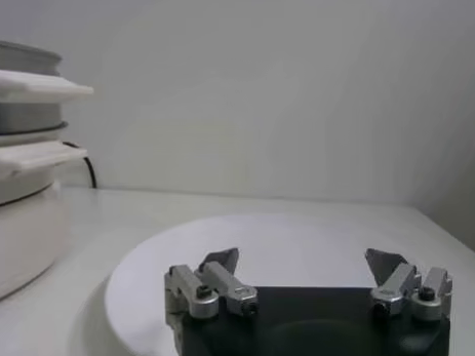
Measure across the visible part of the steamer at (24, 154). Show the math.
Physical span ~ 21.0 cm
Opposite edges: (24, 46), (24, 283)
Span in pixels = 283 - 46 = 237 px
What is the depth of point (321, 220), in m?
0.568
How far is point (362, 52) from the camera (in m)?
0.603
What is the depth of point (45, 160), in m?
0.276
